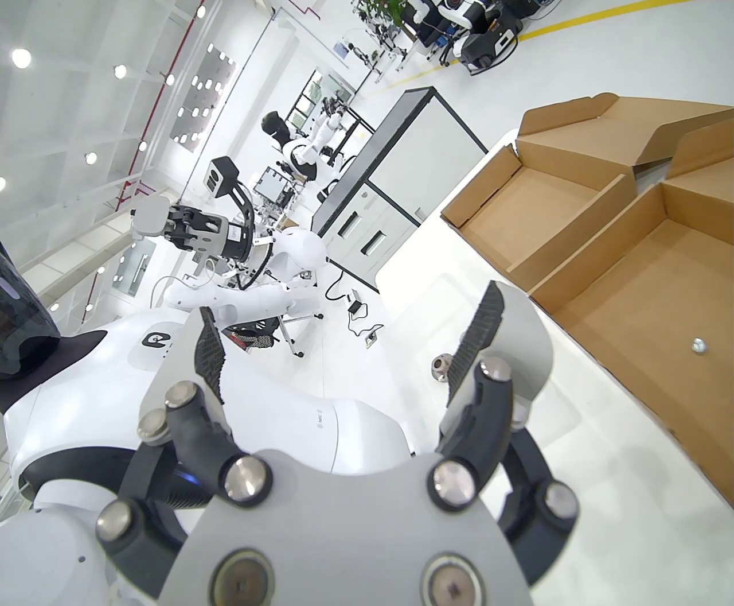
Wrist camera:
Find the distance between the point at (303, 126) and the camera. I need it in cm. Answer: roughly 521.1 cm
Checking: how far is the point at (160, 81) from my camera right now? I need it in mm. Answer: roughly 4936 mm
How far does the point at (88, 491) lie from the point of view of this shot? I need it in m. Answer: roughly 0.265 m
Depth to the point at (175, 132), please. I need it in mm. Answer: roughly 5442 mm
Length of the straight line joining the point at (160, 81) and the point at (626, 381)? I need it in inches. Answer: roughly 289.1 in
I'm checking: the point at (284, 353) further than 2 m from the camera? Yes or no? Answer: yes
